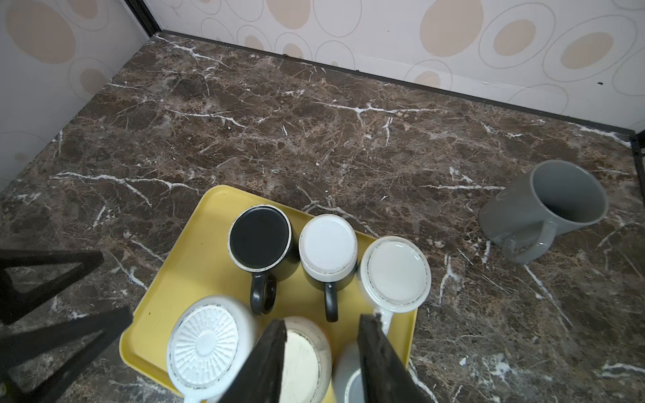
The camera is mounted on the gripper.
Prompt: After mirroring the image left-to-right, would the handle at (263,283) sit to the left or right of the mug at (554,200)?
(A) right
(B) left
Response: A

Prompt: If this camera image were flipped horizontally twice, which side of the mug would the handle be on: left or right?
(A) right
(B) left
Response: B

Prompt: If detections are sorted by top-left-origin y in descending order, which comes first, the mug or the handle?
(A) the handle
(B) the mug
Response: A

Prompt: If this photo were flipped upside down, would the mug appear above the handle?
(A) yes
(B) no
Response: B

